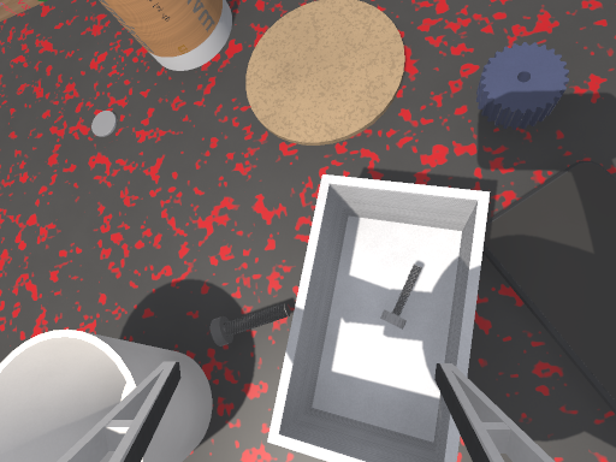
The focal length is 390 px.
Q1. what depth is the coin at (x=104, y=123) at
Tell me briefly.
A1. Roughly 281 millimeters.

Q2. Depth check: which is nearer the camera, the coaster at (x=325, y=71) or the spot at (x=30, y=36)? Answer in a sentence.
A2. The coaster at (x=325, y=71) sits closer.

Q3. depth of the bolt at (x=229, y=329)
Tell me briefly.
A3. 212 millimeters or so.

